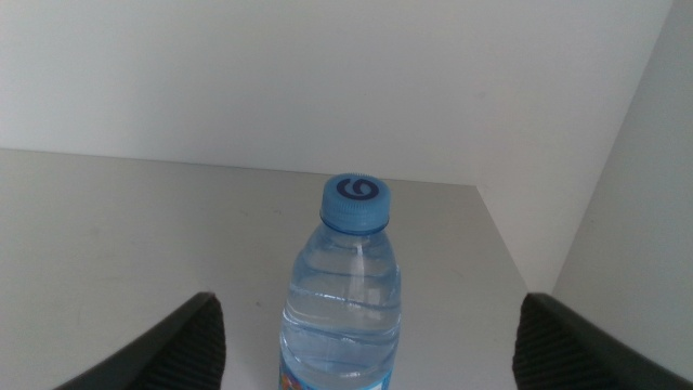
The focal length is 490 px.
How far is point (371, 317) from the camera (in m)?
0.23
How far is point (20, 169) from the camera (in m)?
0.50
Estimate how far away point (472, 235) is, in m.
0.49
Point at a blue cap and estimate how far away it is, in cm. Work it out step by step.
Location: (354, 211)
Opposite edges: (323, 200), (388, 207)
Span in the image = √((388 - 323)² + (207 - 200)²) = 65 px
True span ≈ 2.9 cm
Depth = focal length · true span / span in the image = 490 · 2.9 / 65 = 21.9 cm
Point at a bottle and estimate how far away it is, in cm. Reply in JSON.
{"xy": [340, 321], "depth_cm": 23.4}
